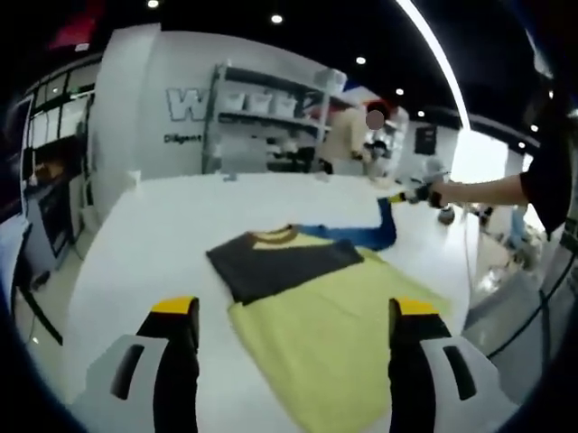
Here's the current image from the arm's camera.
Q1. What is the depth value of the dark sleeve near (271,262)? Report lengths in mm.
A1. ~368 mm

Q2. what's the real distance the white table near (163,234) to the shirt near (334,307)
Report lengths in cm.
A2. ~41.3 cm

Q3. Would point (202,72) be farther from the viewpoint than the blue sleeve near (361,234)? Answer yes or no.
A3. yes

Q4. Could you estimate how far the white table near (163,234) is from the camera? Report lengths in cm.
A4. ~39.2 cm

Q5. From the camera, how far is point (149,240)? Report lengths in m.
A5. ~0.358 m

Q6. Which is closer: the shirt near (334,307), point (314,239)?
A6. the shirt near (334,307)

